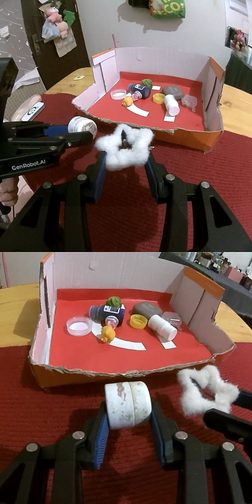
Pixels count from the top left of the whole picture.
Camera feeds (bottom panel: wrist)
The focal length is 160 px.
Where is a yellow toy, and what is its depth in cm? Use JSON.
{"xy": [108, 334], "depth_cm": 21.7}
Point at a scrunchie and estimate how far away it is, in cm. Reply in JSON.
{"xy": [207, 393], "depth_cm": 13.7}
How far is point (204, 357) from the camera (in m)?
0.237
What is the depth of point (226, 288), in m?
0.784
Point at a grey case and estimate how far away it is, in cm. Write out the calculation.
Position in the image: (146, 309)
Edges: (134, 305), (161, 315)
Apparent size = sqrt((161 - 134)^2 + (315 - 305)^2) = 29 px
Physical size: about 5.4 cm
Depth = focal length * physical size / apparent size = 160 * 5.4 / 29 = 29.8 cm
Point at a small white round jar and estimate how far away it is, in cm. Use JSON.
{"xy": [127, 405], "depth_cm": 10.1}
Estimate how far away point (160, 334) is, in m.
0.251
